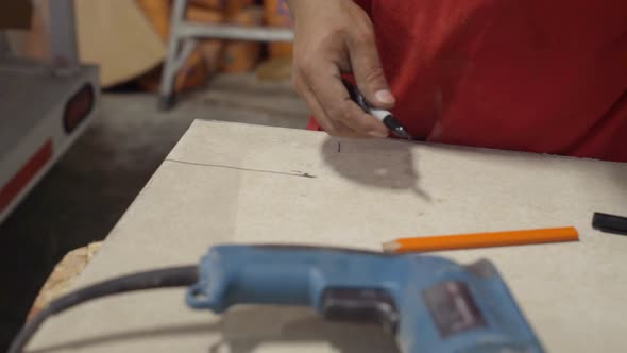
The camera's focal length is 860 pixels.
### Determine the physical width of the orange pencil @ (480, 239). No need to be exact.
Around 11 millimetres across.

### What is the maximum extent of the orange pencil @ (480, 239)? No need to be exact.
It's 165 millimetres long.

